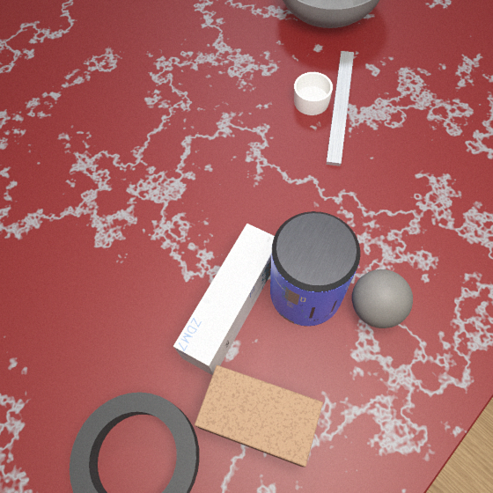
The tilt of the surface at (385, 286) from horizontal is 8°.
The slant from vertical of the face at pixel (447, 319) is 90°.
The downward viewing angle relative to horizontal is 65°.
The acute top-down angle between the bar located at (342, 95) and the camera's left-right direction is 80°.
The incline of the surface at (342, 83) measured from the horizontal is 1°.
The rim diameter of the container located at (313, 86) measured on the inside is 4 cm.
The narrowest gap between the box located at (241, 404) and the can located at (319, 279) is 7 cm.
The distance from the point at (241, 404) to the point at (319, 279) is 13 cm.
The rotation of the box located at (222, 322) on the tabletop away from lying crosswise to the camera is 62°.
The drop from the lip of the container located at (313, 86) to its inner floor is 2 cm.
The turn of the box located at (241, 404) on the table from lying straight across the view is 19°.
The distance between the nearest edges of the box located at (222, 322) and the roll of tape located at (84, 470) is 4 cm.
